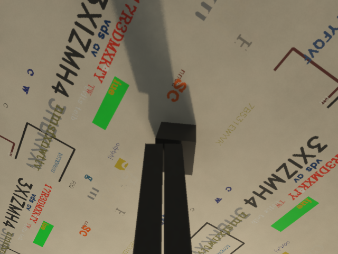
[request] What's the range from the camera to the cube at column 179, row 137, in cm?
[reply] 14.1 centimeters
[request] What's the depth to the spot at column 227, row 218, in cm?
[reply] 19.4 centimeters
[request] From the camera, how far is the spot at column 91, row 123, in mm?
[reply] 169 millimeters
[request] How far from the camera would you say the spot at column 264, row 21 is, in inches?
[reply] 5.0 inches
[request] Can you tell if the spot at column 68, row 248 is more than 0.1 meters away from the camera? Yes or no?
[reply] yes
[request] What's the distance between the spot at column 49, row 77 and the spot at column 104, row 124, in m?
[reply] 0.050 meters
